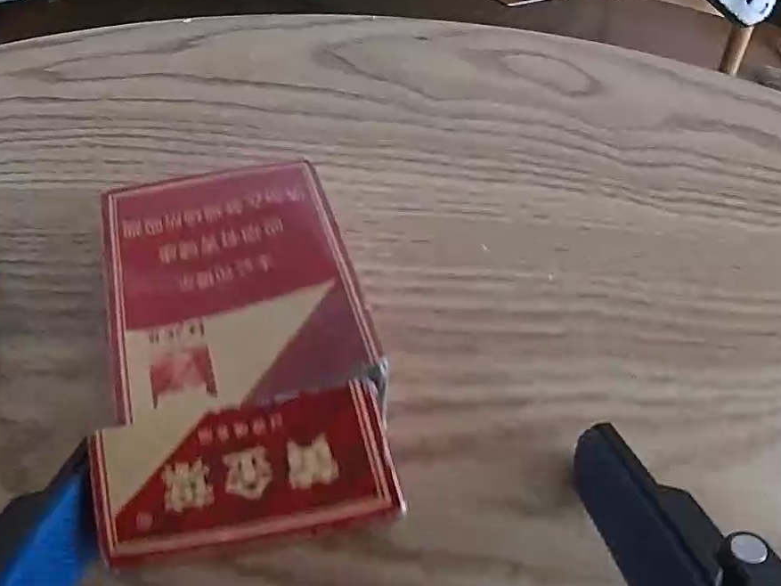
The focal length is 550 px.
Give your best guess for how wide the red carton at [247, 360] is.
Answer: Somewhere near 0.052 m.
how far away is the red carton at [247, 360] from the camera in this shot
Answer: That's 0.102 m.
